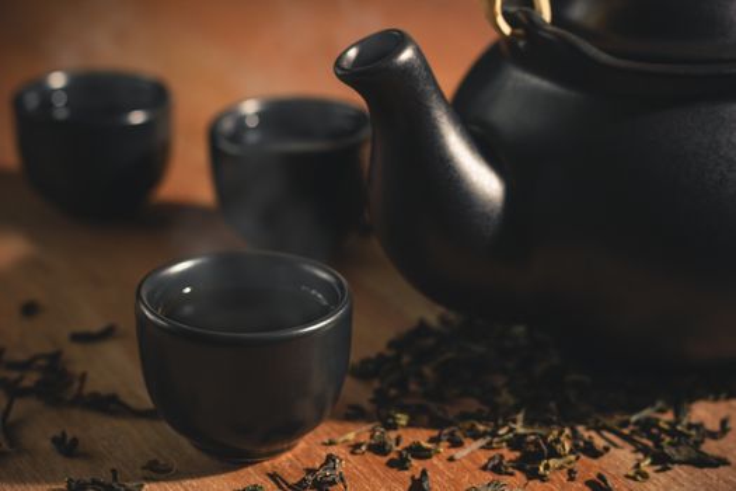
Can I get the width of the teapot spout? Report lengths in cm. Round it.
4
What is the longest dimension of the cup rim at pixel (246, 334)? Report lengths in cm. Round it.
6
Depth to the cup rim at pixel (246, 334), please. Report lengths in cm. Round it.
52
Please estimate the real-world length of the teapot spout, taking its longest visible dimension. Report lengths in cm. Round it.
9
